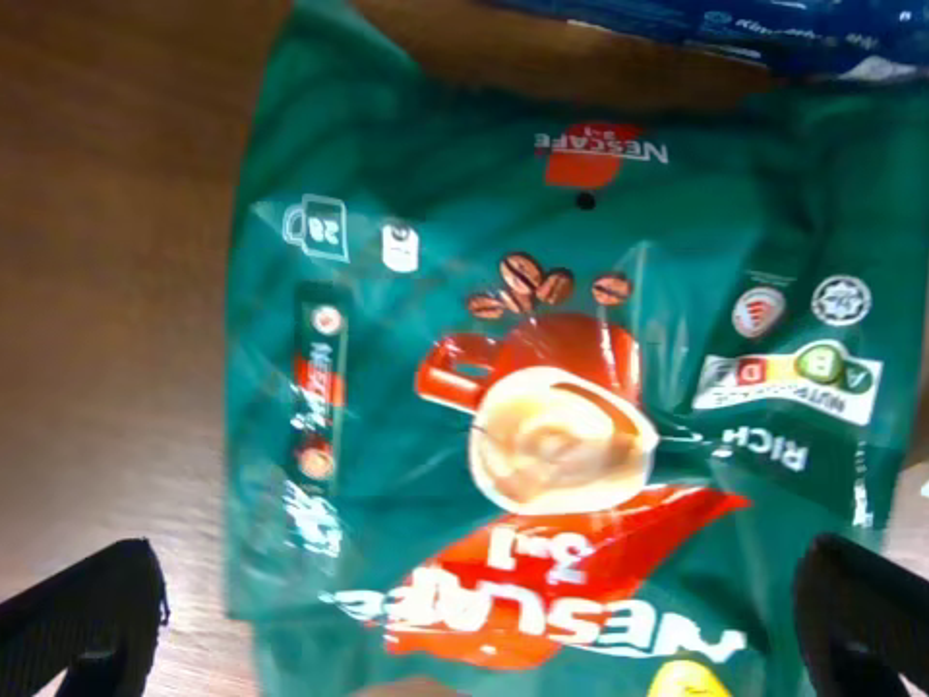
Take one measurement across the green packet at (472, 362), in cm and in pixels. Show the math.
Real size ≈ 20.1 cm
Edge pixels: (228, 341), (915, 402)
Apparent size = √((915 − 228)² + (402 − 341)²) = 690 px
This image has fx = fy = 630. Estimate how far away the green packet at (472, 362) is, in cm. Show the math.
Depth = focal length × real size / apparent size = 630 × 20.1 / 690 = 18.4 cm
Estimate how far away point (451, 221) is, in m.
0.170
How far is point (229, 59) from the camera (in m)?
0.230
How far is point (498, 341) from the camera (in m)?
0.178
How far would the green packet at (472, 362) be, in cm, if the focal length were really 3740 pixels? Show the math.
Depth = focal length × real size / apparent size = 3740 × 20.1 / 690 = 108.9 cm
